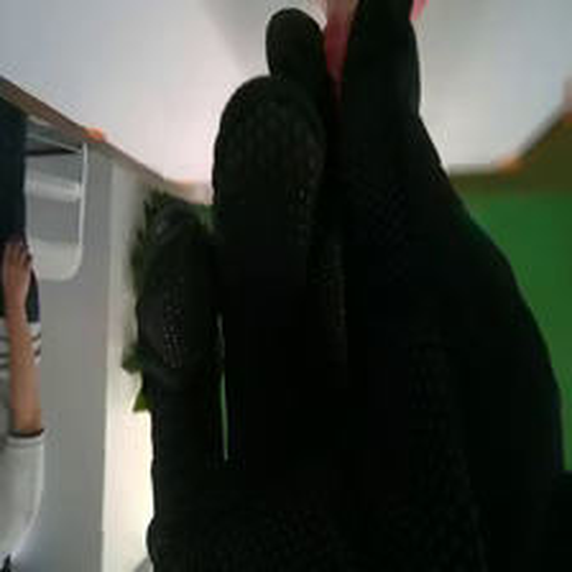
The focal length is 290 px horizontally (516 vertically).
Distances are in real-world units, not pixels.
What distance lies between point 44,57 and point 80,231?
2598mm

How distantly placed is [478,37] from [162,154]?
221 millimetres

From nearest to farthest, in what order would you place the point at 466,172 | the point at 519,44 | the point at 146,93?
the point at 519,44
the point at 146,93
the point at 466,172

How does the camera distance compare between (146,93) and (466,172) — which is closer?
(146,93)

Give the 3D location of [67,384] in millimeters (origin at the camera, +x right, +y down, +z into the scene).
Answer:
(-1770, 451, 2288)

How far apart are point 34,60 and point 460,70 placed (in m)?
0.213

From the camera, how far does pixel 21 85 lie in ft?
0.541

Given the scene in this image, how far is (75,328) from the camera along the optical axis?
2.300 m

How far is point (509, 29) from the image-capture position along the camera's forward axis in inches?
4.59

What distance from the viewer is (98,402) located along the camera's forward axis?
2268 millimetres

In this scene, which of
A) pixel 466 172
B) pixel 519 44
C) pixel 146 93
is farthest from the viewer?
pixel 466 172

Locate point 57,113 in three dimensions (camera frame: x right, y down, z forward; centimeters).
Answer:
(-15.3, -6.3, 18.9)

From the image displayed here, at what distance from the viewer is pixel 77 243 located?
2.237 m

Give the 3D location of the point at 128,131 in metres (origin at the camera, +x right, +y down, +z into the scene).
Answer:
(-0.116, -0.062, 0.208)

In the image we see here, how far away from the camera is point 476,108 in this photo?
6.41 inches

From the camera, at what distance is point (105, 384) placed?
2273 millimetres

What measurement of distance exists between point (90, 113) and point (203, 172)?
9.6 cm

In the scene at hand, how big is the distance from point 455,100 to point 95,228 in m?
2.744

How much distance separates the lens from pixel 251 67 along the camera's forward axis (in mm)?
147

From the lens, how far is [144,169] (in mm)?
268

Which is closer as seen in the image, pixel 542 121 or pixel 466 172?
pixel 542 121
